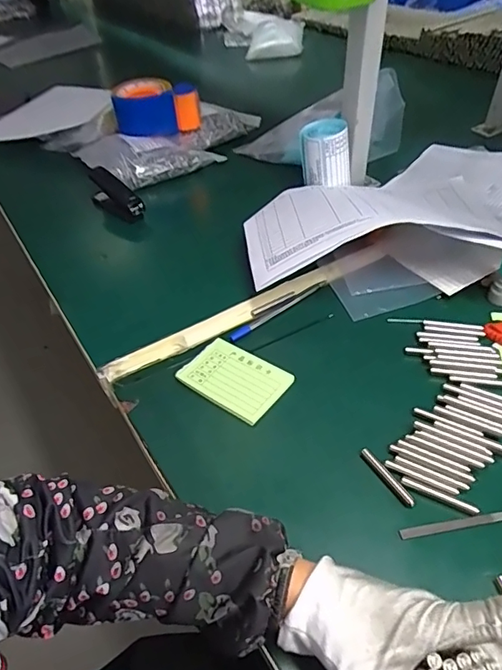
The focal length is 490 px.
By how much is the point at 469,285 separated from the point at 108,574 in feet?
1.540

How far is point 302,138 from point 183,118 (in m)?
0.264

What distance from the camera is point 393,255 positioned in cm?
63.4

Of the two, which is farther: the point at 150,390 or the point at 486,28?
the point at 486,28

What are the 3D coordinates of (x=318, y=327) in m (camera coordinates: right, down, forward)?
(0.073, -0.006, 0.545)

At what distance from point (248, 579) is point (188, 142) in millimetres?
749

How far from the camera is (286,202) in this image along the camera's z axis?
69.5cm

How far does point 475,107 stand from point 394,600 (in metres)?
1.111

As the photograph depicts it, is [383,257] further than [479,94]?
No

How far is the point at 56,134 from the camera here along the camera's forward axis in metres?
0.938

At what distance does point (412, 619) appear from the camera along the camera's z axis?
0.853ft

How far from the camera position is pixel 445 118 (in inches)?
45.04

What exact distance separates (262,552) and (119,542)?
8.9cm

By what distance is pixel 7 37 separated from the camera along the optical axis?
2000 mm

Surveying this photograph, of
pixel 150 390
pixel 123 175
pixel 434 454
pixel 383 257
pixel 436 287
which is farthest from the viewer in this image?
pixel 123 175

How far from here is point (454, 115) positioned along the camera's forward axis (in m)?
1.131

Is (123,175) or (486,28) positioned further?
(486,28)

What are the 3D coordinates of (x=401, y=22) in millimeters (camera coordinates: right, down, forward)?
(391, -809, 1397)

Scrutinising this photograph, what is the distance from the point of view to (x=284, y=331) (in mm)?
540

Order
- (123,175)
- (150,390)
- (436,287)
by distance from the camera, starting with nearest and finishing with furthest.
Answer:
1. (150,390)
2. (436,287)
3. (123,175)

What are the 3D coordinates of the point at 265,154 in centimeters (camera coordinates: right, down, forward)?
(2.4, -30.4, 88.4)

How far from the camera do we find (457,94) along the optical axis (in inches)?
45.51

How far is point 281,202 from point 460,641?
56.3 cm
